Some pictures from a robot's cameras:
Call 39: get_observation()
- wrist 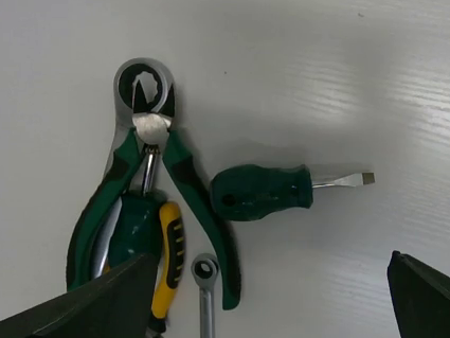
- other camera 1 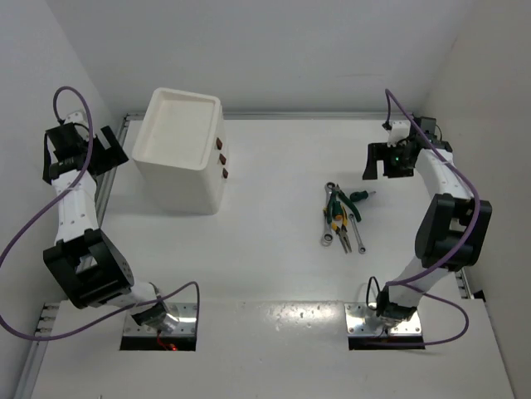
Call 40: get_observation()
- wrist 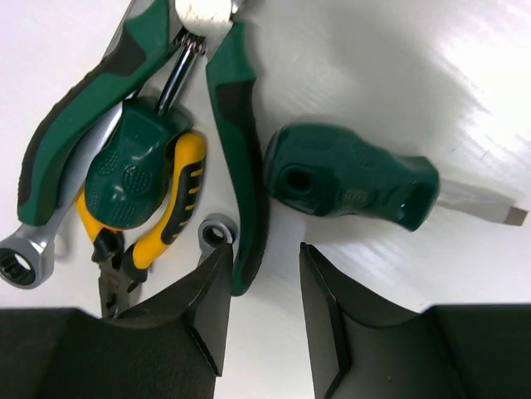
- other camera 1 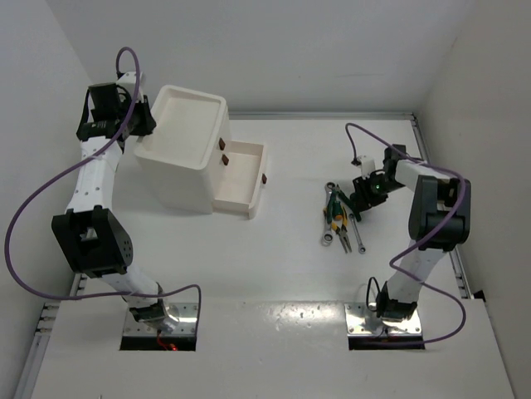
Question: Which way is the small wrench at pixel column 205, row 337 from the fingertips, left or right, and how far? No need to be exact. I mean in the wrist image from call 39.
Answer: left by 49 mm

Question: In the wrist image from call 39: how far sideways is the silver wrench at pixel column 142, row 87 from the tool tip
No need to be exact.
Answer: left by 77 mm

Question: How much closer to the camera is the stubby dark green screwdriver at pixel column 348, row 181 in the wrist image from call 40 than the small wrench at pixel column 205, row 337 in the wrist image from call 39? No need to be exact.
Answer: 194 mm

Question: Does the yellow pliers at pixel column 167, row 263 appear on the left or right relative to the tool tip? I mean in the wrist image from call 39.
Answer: left

